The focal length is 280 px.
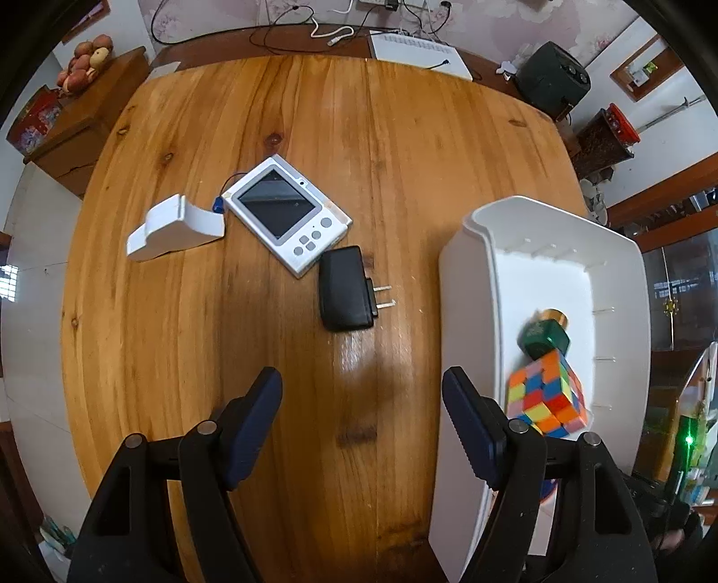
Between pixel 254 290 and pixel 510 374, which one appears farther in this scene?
pixel 510 374

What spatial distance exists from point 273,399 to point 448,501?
0.17m

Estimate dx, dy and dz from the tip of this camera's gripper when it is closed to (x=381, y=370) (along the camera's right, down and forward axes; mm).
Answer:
(16, 19, 75)

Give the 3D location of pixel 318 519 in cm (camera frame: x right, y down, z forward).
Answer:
(-3.5, 18.7, 17.7)

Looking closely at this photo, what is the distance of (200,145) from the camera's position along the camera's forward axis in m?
0.21

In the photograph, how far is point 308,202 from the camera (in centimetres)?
18.9

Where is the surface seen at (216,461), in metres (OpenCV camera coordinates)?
(-0.042, 0.047, 0.062)

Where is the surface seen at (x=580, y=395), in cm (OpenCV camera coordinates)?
(19.1, 8.3, 17.1)

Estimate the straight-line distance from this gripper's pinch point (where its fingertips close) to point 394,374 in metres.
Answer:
0.08

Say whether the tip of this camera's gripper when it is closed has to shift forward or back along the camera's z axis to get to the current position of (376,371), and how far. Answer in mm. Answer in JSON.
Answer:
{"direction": "forward", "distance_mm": 74}

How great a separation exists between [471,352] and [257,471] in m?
0.18

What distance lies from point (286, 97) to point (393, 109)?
117 millimetres

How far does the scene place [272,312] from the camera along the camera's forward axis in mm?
198

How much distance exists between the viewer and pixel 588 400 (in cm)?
23.7

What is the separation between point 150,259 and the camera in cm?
18.6

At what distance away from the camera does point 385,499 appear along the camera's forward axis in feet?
0.62

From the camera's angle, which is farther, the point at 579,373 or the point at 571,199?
the point at 571,199

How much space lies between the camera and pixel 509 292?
0.23 m

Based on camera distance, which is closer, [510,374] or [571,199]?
[510,374]

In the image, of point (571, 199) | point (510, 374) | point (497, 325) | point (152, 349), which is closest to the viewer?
point (497, 325)

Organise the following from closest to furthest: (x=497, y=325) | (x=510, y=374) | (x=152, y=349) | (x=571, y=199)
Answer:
(x=497, y=325) < (x=152, y=349) < (x=510, y=374) < (x=571, y=199)

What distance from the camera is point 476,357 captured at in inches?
5.98

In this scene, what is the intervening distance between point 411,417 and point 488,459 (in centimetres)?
14.6

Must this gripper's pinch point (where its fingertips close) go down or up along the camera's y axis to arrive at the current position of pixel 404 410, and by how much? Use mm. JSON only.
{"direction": "down", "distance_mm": 53}

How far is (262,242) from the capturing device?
185mm

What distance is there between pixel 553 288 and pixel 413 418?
0.20 m
